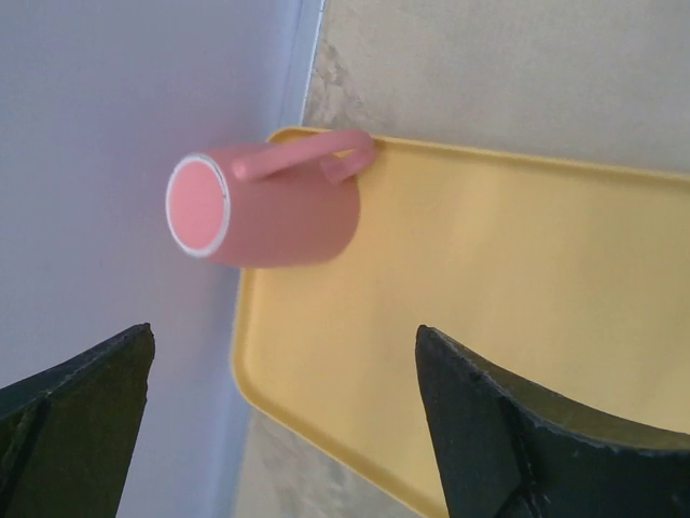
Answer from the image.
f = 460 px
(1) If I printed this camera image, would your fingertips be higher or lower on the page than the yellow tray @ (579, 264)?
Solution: In the camera image, the fingertips appear lower than the yellow tray @ (579, 264).
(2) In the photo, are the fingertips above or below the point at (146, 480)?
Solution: In the photo, the fingertips are above the point at (146, 480).
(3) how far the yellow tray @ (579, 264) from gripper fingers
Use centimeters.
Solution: 16.7 centimeters in a straight line.
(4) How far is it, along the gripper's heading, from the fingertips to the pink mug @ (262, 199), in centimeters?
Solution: 11.0 centimeters along the approach axis.
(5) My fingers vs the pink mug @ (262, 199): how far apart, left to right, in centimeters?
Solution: Roughly 1.7 centimeters left for the pink mug @ (262, 199).
